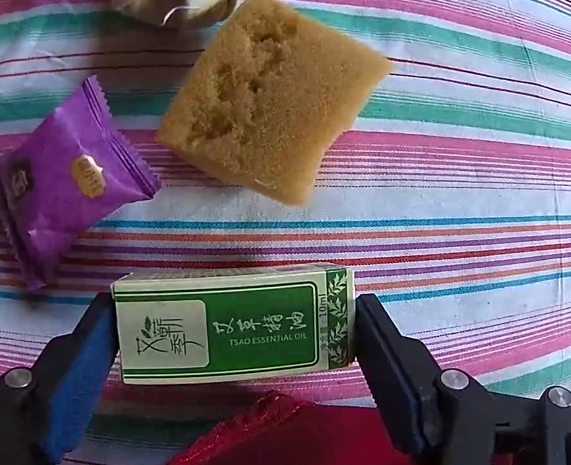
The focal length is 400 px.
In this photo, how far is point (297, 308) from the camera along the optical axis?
10.5 centimetres

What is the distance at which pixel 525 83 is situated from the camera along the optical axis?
18.3 centimetres

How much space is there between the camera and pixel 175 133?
12.5 cm

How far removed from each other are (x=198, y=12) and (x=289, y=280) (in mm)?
103

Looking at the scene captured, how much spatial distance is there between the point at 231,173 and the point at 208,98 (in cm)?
2.7

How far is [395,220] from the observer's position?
0.160m

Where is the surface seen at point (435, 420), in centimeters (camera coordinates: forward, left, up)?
(7.2, -3.2, -4.0)

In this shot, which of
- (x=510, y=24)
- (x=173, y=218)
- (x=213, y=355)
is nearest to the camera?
(x=213, y=355)

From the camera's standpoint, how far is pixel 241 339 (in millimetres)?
103

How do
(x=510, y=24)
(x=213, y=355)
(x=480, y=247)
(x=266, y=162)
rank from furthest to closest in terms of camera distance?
(x=510, y=24), (x=480, y=247), (x=266, y=162), (x=213, y=355)

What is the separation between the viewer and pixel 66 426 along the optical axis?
6.7 centimetres

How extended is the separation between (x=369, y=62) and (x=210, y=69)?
0.055m

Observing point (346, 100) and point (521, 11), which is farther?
point (521, 11)

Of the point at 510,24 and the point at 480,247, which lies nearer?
the point at 480,247

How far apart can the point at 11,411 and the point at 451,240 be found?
0.547ft

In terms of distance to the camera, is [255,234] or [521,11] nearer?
[255,234]

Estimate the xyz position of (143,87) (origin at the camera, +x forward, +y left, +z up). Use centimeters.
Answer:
(14.8, 5.8, 6.0)

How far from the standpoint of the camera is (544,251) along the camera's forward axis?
17.3 cm

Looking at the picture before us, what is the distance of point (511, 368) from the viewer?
162 mm

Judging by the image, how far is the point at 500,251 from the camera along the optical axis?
168 millimetres

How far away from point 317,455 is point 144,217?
4.28 inches

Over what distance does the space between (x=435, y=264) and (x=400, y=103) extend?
2.83 inches

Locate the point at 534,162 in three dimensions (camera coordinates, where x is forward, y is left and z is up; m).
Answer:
(0.178, -0.134, 0.033)
